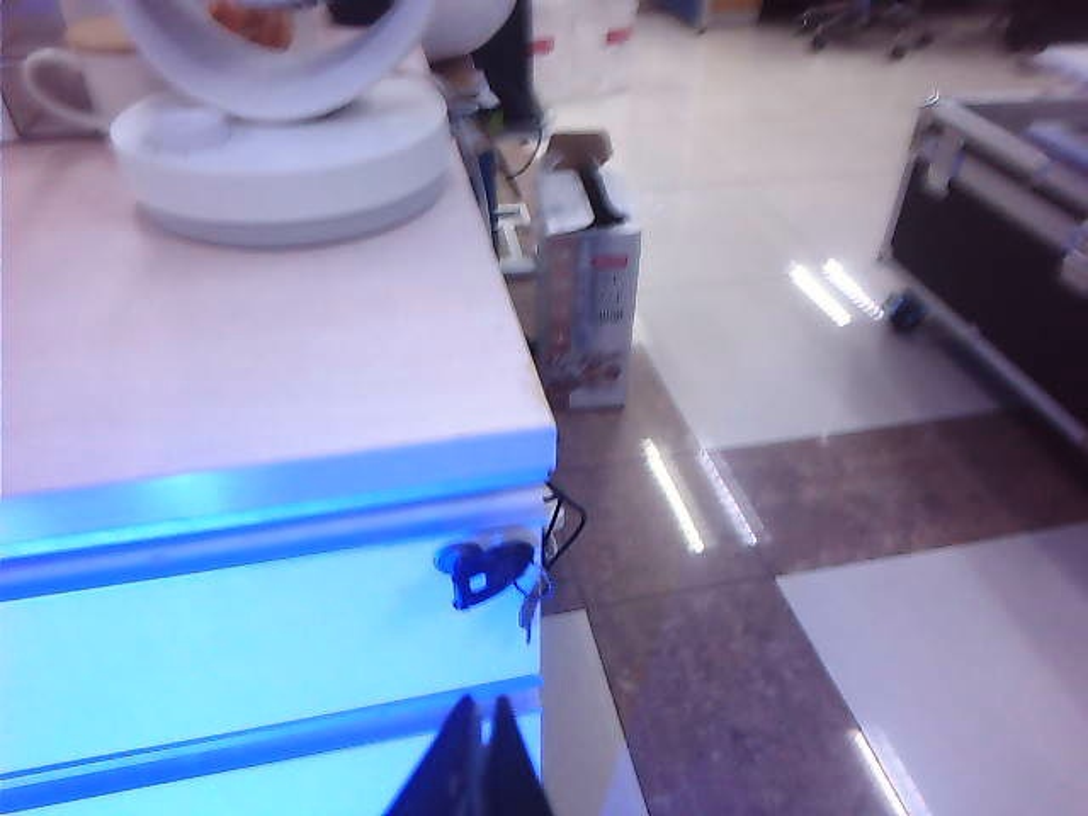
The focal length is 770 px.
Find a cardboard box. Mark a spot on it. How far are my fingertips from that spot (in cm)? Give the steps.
Where the fingertips would meet: pixel (481, 706), depth ≈ 9.6 cm
Cardboard box: pixel (587, 230), depth ≈ 133.8 cm
Ahead = object depth - fingertip depth = 133.8 - 9.6 = 124.2 cm
Right of the fingertips ≈ 6.7 cm
Down from the fingertips ≈ -34.0 cm
Total distance = sqrt(ahead^2 + right^2 + down^2) = sqrt(124.2^2 + 6.7^2 + (-34.0)^2) = 128.9 cm
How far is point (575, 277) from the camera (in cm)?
139.2
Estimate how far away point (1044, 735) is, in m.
1.03
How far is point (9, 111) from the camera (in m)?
0.57
